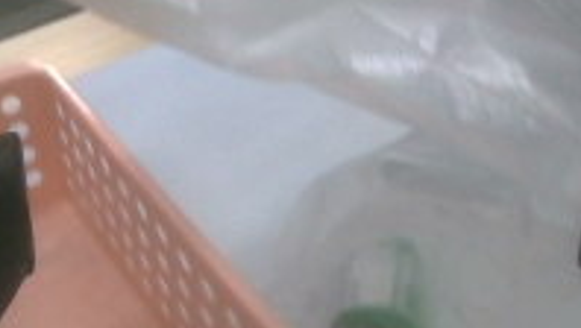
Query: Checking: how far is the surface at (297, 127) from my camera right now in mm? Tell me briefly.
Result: 375 millimetres from the camera.
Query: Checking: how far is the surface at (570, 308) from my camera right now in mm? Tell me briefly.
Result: 309 millimetres from the camera.
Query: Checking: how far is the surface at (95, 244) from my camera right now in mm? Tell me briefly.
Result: 313 millimetres from the camera.
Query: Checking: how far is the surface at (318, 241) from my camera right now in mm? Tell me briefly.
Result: 321 millimetres from the camera.
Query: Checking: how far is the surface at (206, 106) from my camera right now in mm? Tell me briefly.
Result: 382 millimetres from the camera.
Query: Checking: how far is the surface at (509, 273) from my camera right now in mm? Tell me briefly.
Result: 319 millimetres from the camera.
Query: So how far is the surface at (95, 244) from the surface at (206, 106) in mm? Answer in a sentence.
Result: The distance is about 111 millimetres.
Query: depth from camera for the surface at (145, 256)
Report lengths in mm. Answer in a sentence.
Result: Its depth is about 265 millimetres.
